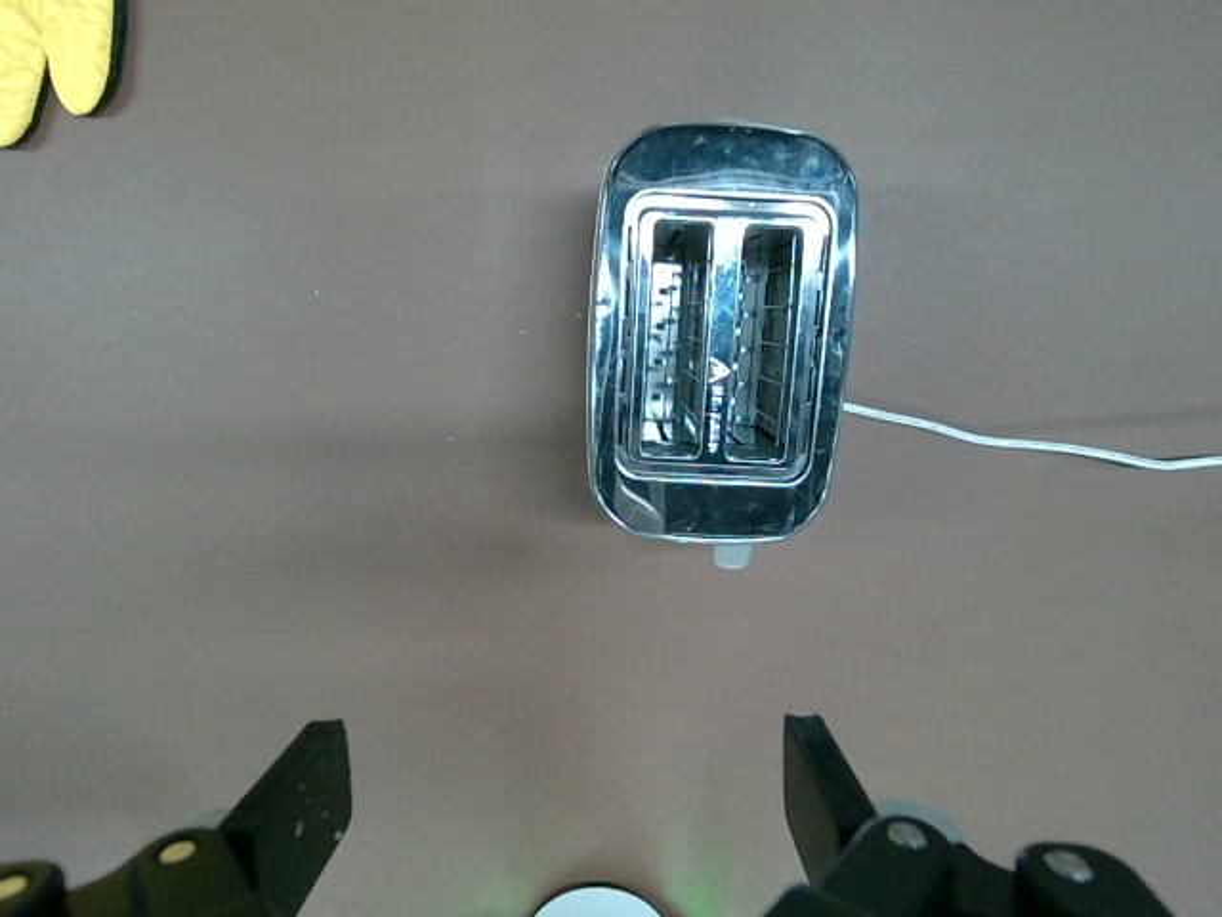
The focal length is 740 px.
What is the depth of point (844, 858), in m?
0.103
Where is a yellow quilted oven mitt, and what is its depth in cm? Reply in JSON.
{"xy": [56, 54], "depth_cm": 55.6}
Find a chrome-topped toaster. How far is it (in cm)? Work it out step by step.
Position in the image: (724, 335)
Edges: (706, 541), (732, 125)
Size in pixels = √((732 − 706)² + (541 − 125)²) = 417 px
True size ≈ 24.5 cm
Depth = focal length × true size / size in pixels = 740 × 24.5 / 417 = 43.5 cm
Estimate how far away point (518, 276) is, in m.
0.604
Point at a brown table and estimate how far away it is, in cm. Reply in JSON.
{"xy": [346, 423], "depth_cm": 62.5}
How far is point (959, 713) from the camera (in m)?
0.675
